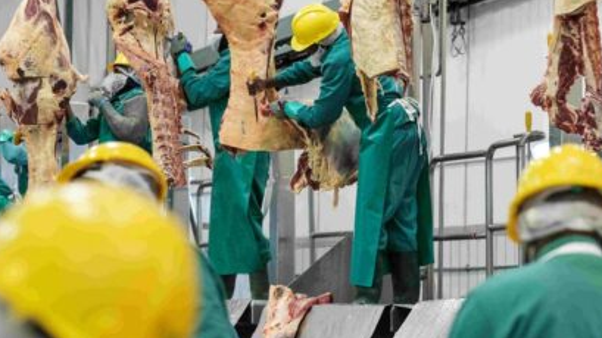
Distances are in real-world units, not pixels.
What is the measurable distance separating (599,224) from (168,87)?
6.69m

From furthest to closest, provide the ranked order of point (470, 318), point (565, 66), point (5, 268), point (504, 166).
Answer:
point (504, 166) > point (565, 66) > point (470, 318) > point (5, 268)

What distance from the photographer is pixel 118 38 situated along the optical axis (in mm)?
10418

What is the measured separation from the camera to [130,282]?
1.94 meters

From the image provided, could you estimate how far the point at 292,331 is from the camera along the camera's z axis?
9043 mm

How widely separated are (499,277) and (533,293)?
153 mm

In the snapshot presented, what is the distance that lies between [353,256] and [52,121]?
336 cm

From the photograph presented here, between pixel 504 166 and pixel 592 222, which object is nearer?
pixel 592 222

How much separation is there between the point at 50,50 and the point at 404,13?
307cm

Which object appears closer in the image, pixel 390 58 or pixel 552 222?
pixel 552 222

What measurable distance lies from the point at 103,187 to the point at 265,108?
8041 millimetres

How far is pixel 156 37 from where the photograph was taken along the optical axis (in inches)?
415

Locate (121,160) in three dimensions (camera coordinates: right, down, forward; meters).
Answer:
(-0.50, -0.02, 4.67)

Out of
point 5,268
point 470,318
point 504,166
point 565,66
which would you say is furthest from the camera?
point 504,166

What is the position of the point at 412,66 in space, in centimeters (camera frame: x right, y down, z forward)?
(65, -59, 972)

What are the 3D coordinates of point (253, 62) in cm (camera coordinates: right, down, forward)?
(-28, -65, 1020)

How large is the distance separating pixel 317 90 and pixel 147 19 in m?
6.73

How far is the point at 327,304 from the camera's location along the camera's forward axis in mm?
9075

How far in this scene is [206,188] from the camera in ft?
54.3

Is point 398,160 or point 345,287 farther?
point 345,287

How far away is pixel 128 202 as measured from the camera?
202cm

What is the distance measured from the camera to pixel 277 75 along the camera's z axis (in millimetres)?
9943

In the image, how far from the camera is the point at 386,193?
9.12m
